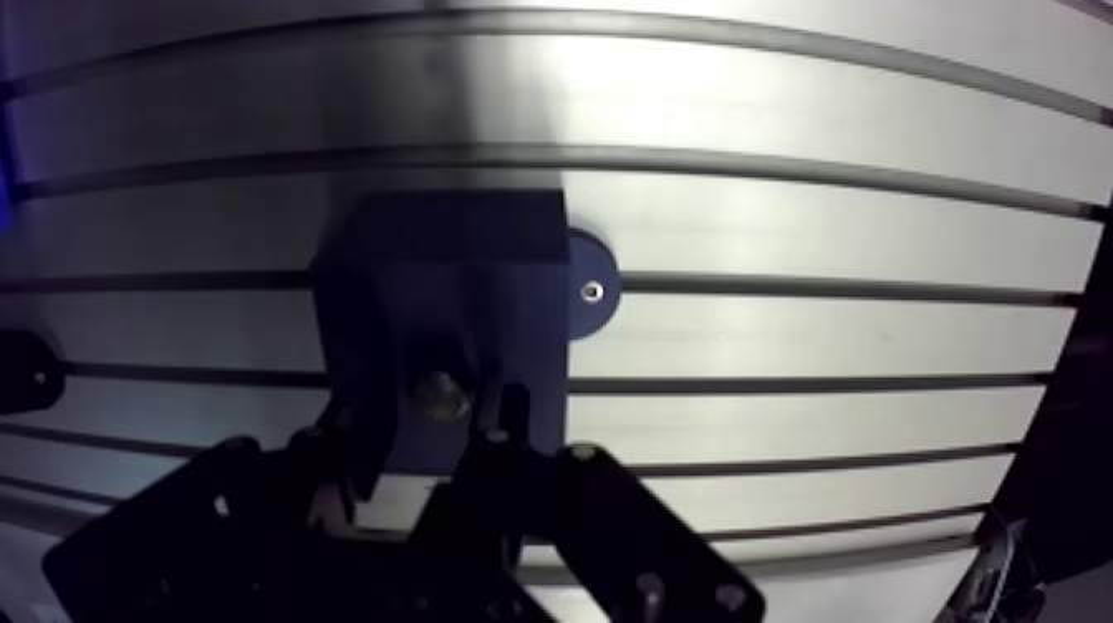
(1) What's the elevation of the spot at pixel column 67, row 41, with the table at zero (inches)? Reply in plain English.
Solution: It's 0.0 inches up.
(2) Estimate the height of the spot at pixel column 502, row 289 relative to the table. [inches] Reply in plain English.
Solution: It's 2.8 inches up.
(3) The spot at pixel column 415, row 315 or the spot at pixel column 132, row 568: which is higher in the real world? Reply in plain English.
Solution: It's the spot at pixel column 132, row 568.
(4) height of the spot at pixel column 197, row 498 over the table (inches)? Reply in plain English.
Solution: Its height is 5.8 inches.
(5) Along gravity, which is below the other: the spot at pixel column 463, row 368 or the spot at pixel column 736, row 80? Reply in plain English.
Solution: It's the spot at pixel column 736, row 80.
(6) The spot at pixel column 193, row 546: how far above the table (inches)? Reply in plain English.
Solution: It's 6.1 inches up.
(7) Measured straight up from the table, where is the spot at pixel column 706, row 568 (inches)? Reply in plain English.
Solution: It's 6.4 inches up.
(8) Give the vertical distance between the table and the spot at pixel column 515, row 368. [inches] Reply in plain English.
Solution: Its height is 2.9 inches.
